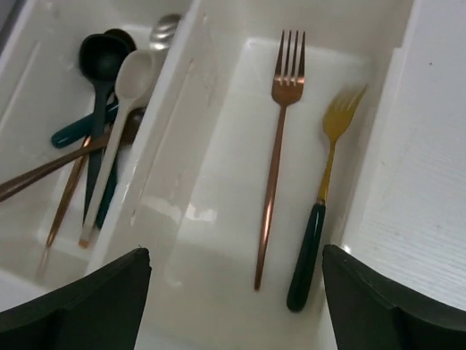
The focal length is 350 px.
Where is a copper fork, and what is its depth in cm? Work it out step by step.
Location: (288, 77)
Endpoints: (254, 285), (296, 31)
Size in pixels = sqrt((296 - 254)**2 + (285 - 31)**2) = 257 px
Physical size ~ 22.0 cm
Depth = focal length * physical size / size in pixels = 350 * 22.0 / 257 = 30.0 cm
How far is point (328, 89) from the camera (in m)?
0.30
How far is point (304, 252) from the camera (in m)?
0.27
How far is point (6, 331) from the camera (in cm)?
6.6
